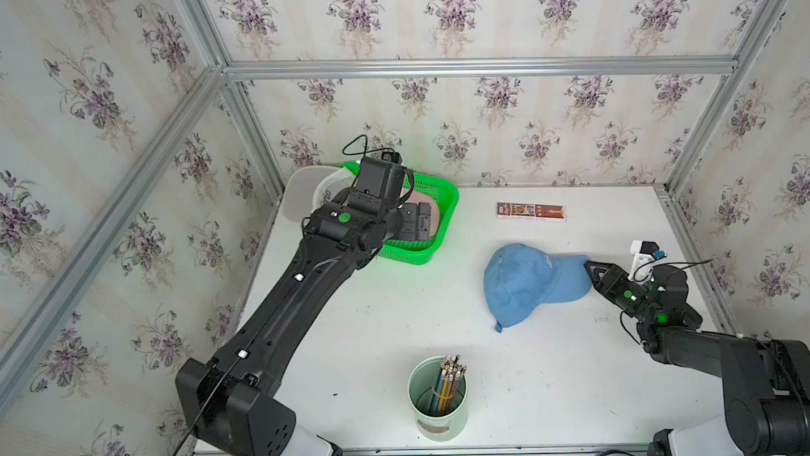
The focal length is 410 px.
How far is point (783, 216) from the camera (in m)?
0.892
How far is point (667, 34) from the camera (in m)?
0.943
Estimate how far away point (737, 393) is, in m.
0.475
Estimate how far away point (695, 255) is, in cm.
112.3
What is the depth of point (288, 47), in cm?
94.8
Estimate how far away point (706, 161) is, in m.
1.147
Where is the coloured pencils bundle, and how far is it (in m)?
(452, 370), 0.699 m
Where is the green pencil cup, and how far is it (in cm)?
(443, 428), 72.6 cm
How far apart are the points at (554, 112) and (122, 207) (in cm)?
93.5
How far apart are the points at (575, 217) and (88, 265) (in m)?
1.019
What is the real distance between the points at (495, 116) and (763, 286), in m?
0.751
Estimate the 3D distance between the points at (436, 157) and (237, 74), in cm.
52.6
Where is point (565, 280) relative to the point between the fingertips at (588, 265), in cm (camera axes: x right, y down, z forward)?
-5.2, 3.4, -0.1
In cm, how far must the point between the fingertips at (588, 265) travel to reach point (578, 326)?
13.8
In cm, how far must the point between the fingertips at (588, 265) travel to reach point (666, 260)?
16.2
